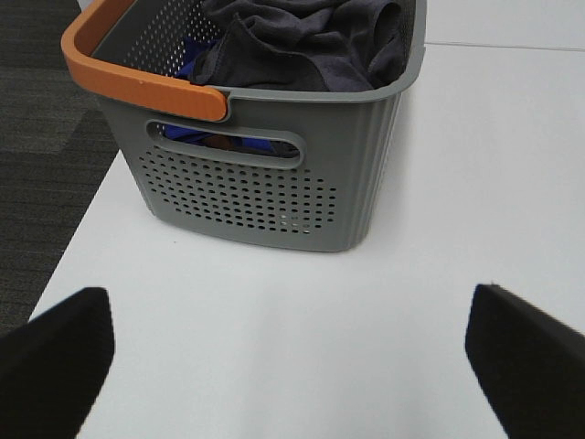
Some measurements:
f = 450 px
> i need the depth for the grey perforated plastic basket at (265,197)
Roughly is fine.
38 cm
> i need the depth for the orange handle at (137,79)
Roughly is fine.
30 cm
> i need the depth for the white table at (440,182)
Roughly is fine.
50 cm
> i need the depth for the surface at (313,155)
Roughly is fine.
33 cm
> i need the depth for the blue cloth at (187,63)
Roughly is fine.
54 cm
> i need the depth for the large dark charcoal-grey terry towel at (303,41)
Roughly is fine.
51 cm
